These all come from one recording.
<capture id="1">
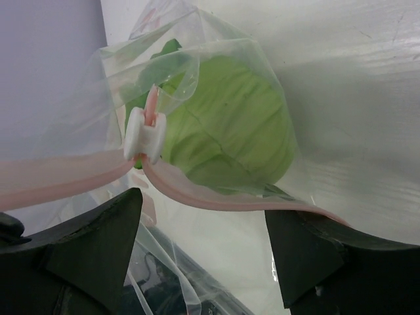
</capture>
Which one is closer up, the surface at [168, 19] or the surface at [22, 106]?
The surface at [168, 19]
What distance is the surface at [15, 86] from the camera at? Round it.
51 centimeters
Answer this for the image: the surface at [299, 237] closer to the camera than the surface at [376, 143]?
Yes
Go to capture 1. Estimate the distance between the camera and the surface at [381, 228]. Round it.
16 centimeters
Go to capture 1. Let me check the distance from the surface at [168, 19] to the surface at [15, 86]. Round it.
39 centimeters
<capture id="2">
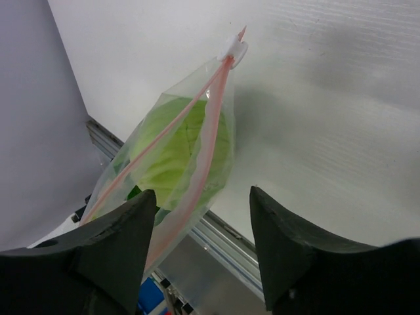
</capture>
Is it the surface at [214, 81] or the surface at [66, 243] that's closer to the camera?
The surface at [66, 243]
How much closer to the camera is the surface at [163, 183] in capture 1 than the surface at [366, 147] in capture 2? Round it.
8 centimeters
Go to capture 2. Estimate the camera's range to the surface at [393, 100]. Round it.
16 centimeters
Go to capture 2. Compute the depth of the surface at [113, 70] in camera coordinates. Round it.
43 centimeters
